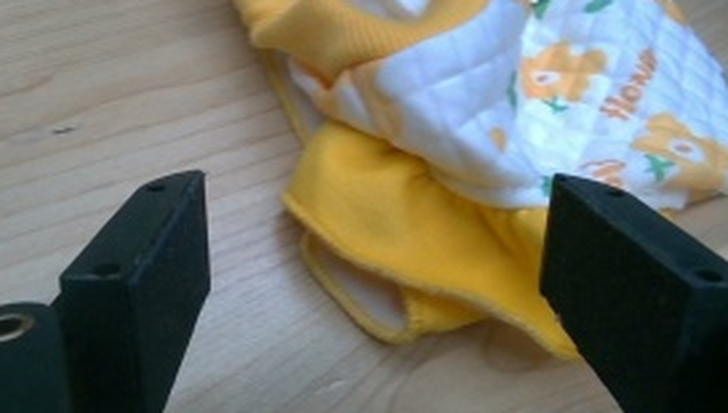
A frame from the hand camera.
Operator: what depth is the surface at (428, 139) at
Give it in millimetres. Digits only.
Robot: 131
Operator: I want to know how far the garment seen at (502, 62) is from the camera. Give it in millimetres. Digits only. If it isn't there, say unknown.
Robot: 142
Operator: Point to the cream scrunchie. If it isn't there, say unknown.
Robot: unknown
